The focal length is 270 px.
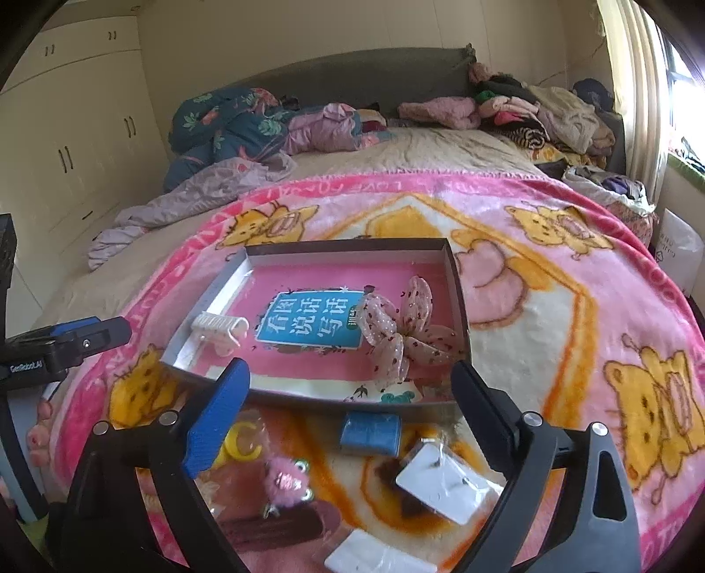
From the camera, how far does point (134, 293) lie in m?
0.458

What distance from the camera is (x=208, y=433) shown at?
7.1cm

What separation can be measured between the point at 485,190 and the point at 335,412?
1.862 ft

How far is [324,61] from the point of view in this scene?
1.424 metres

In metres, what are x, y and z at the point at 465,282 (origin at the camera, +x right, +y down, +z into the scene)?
(0.145, -0.009, 0.318)

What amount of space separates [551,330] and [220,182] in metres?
0.996

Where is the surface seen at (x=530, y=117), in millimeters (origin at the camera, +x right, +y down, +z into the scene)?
(993, -947, 1006)

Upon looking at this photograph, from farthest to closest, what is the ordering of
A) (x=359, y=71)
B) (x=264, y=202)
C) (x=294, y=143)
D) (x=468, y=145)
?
(x=359, y=71)
(x=294, y=143)
(x=468, y=145)
(x=264, y=202)

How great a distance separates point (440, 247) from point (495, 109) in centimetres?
137.6

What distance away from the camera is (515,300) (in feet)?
0.902

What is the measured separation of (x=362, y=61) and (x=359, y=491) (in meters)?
2.119

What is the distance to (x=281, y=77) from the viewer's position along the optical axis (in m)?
1.514

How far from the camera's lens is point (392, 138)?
1168 mm

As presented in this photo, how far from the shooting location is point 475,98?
1.238 metres

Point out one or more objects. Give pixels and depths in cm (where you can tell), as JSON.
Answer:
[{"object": "shallow box", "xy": [458, 290], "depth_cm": 26.2}, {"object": "blue pouch", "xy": [370, 433], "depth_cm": 17.5}, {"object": "pink fluffy clip", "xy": [286, 477], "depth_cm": 14.9}, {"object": "brown hair clip", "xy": [269, 530]}, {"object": "sheer spotted bow", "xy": [399, 332], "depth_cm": 25.0}]

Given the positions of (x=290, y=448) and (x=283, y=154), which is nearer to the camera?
(x=290, y=448)

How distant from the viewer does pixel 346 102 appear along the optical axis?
157.1 cm

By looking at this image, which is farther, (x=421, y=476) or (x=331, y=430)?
(x=331, y=430)
